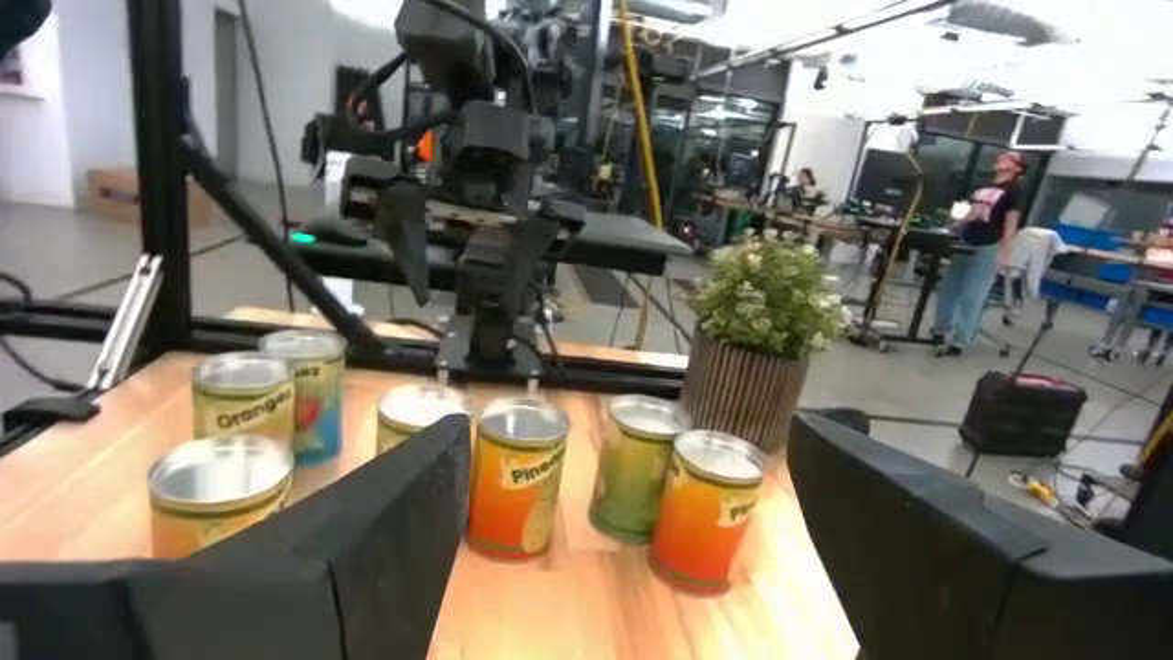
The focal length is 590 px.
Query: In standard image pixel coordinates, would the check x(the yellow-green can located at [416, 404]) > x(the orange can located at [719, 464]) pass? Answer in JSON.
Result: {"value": "no"}
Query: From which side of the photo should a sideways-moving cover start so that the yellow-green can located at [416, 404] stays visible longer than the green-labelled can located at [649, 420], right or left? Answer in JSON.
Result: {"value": "right"}
